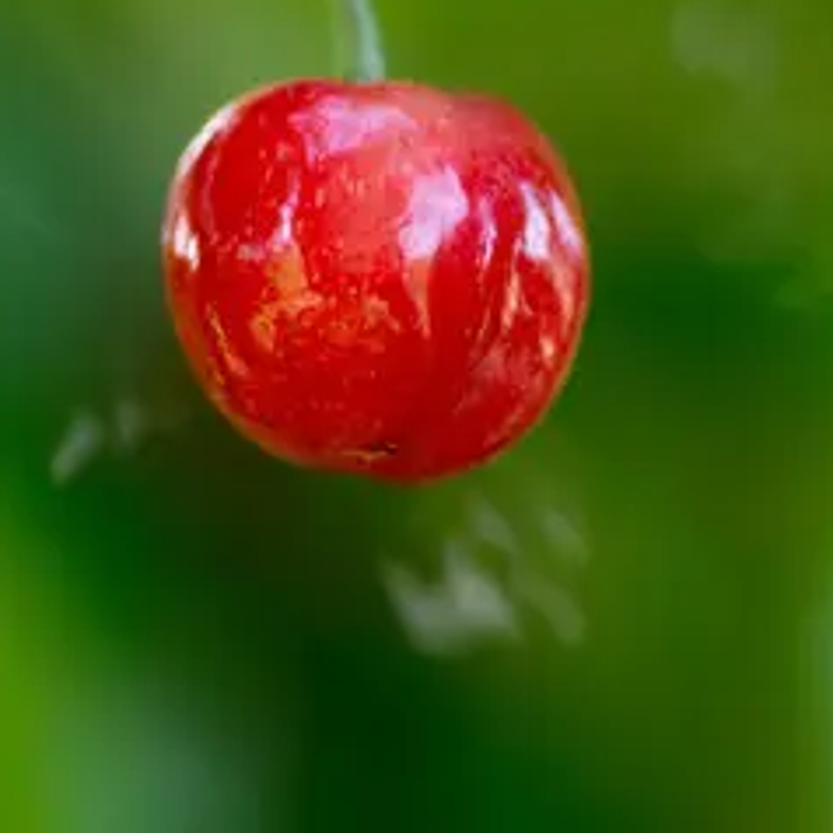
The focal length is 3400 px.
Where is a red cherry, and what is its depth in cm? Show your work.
Location: (376, 274)
Endpoints: (173, 187), (572, 358)
Apparent span = √((572 − 173)² + (358 − 187)²) = 434 px
True span ≈ 2.0 cm
Depth = focal length × true span ÷ apparent span = 3400 × 2.0 ÷ 434 = 15.7 cm
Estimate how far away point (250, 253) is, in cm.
15.5
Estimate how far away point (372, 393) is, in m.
0.154
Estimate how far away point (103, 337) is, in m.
0.234
